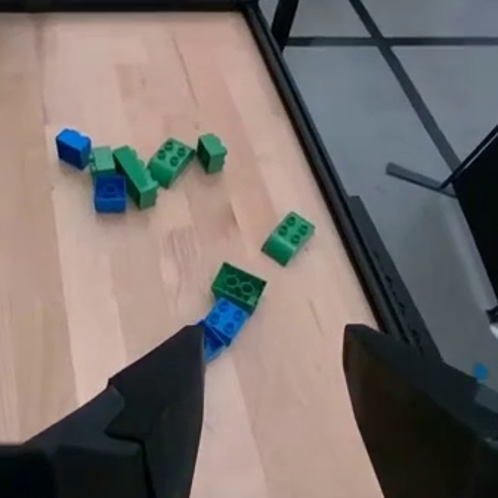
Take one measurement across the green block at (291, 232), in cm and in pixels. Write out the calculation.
Physical span ≈ 5.5 cm
Edges: (272, 257), (303, 219)
Span in pixels = sqrt((303 - 272)^2 + (257 - 219)^2) = 49 px
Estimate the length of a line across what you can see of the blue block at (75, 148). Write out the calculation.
Physical span ≈ 3.7 cm
Edges: (56, 139), (89, 156)
Span in pixels = sqrt((89 - 56)^2 + (156 - 139)^2) = 37 px
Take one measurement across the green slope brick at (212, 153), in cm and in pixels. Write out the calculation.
Physical span ≈ 4.2 cm
Edges: (204, 134), (219, 170)
Span in pixels = sqrt((219 - 204)^2 + (170 - 134)^2) = 39 px
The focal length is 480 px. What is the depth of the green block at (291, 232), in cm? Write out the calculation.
Distance = focal length * physical span / span in pixels = 480 * 5.5 / 49 = 53.9 cm
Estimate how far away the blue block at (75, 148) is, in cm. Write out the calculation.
Distance = focal length * physical span / span in pixels = 480 * 3.7 / 37 = 48.0 cm
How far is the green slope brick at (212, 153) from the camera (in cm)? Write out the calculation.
Distance = focal length * physical span / span in pixels = 480 * 4.2 / 39 = 51.7 cm
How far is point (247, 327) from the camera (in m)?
0.469
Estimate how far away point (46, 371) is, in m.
0.414
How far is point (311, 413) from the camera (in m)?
0.438
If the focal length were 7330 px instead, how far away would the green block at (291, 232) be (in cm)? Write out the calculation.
Distance = focal length * physical span / span in pixels = 7330 * 5.5 / 49 = 822.8 cm
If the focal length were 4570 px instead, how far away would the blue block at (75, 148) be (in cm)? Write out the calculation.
Distance = focal length * physical span / span in pixels = 4570 * 3.7 / 37 = 457.0 cm
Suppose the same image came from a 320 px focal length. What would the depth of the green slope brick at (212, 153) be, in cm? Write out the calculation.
Distance = focal length * physical span / span in pixels = 320 * 4.2 / 39 = 34.5 cm
